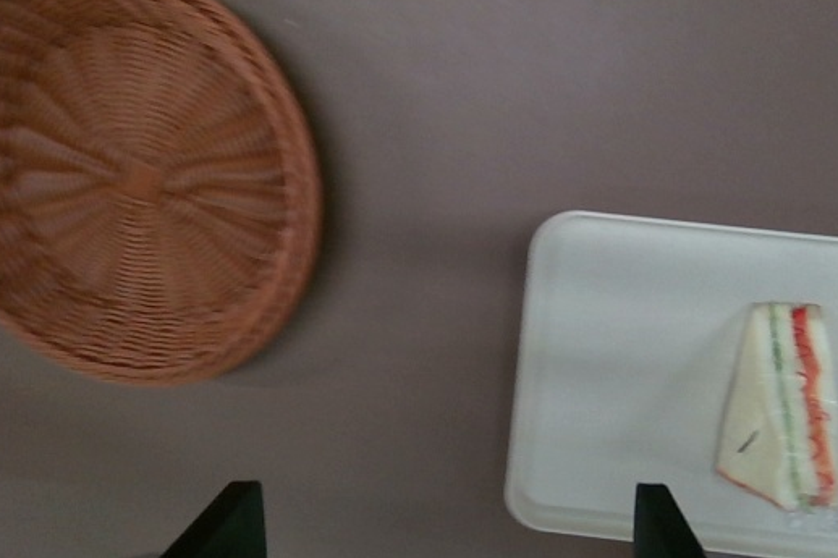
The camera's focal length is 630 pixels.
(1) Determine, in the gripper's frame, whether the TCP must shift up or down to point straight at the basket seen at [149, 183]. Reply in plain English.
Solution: Shift up.
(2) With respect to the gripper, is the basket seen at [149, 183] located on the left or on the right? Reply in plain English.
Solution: For the basket, it's left.
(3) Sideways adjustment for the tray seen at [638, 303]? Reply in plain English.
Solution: Maybe 4.6 in to the right.
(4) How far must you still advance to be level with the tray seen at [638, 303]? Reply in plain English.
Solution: Roughly 12.1 in.
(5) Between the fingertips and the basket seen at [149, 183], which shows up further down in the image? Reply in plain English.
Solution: The fingertips are further down in the image.
